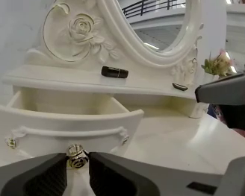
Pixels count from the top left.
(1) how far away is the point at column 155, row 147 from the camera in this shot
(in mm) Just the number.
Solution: 234
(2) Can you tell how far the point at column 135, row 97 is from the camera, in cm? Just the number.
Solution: 38.0
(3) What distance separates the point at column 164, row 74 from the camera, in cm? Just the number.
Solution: 44.3
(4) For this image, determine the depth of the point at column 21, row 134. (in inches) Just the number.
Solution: 2.9
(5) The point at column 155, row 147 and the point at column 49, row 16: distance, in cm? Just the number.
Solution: 35.0
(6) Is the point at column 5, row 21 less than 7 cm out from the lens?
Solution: No.
